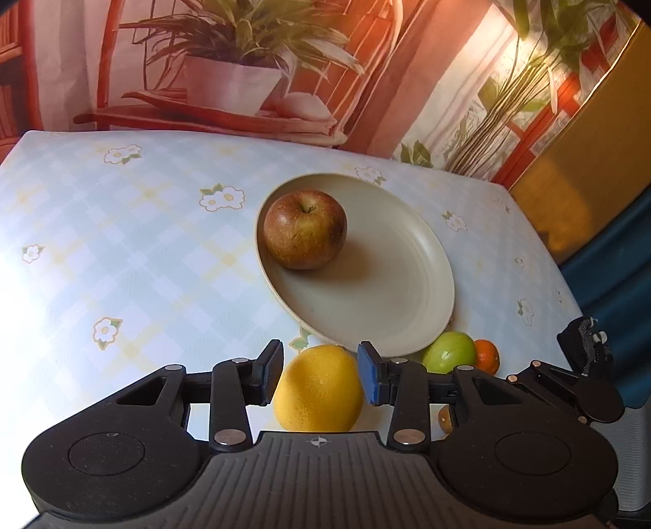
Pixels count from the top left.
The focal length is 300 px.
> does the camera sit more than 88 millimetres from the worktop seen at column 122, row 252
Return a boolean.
True
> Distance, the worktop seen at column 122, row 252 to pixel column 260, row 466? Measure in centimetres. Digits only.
20.8
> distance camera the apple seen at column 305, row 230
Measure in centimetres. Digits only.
20.9
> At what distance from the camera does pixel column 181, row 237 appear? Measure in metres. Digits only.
0.223
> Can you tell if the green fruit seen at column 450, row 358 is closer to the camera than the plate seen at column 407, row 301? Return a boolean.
True
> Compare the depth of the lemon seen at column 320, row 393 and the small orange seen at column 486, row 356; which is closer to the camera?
lemon
